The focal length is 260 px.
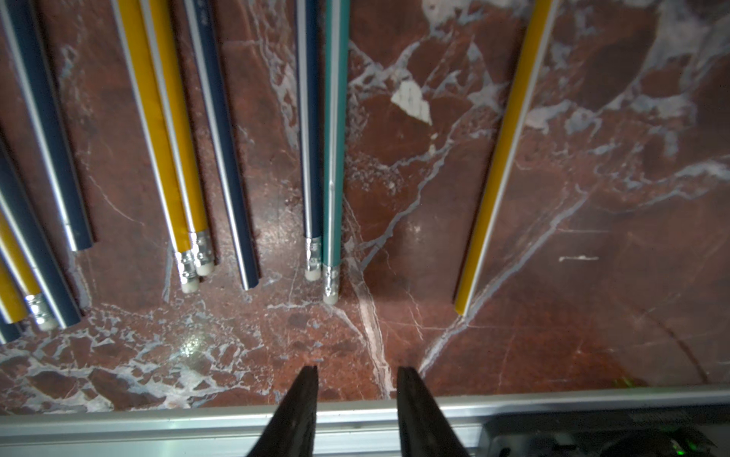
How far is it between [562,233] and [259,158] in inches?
5.15

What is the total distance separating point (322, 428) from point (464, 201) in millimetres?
152

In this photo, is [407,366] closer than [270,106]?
No

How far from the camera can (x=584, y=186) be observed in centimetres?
10.4

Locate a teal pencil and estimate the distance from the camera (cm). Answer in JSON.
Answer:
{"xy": [334, 158], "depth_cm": 9.4}

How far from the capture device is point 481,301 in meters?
0.125

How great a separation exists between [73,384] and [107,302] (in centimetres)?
6.7

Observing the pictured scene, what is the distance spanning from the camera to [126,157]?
0.320 feet

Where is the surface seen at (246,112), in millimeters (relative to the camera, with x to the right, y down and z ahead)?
(-40, -39, 92)

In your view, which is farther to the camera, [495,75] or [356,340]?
[356,340]

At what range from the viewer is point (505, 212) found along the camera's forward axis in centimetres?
10.8

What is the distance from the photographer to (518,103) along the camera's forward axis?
0.087m

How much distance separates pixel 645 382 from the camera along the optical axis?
0.149 m

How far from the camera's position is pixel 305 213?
10.1 centimetres

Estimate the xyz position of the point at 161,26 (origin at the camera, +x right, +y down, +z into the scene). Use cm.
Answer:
(-6.0, -5.8, 7.8)

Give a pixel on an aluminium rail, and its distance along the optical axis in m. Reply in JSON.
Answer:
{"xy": [198, 424], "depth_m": 0.157}

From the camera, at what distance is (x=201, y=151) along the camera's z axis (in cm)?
9.7

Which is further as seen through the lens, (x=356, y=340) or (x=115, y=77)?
(x=356, y=340)

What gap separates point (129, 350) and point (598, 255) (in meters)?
0.236
